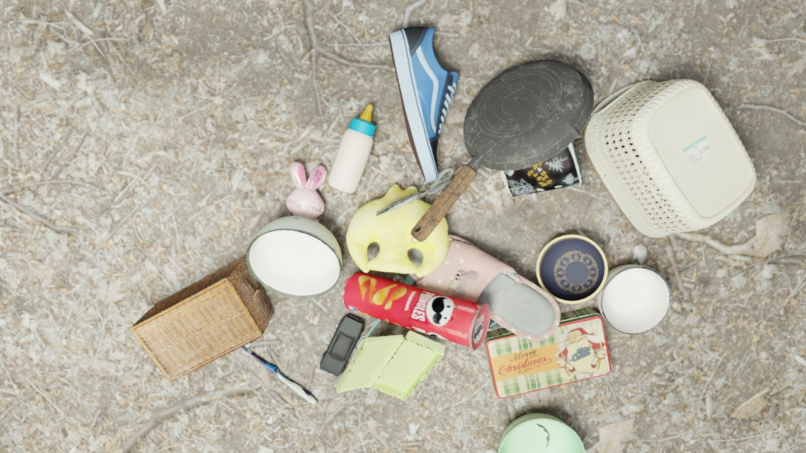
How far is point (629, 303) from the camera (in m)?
0.93
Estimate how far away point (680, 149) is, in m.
0.82
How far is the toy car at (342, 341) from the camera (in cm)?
100.1
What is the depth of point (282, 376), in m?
1.01
